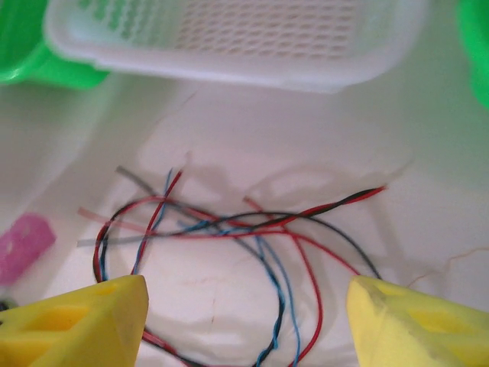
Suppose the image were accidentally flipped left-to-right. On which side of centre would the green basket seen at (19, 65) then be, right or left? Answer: right
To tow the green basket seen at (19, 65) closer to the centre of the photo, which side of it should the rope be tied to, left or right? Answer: right
